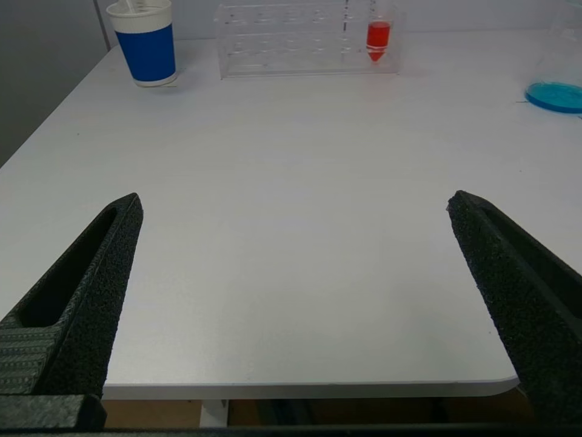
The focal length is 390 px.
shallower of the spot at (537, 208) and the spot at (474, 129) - the spot at (537, 208)
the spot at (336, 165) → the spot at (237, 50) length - 12 inches
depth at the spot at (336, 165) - 14 inches
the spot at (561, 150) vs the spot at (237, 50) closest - the spot at (561, 150)
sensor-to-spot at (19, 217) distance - 13 inches
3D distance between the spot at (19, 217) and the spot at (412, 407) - 13 inches
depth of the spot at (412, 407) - 10 inches
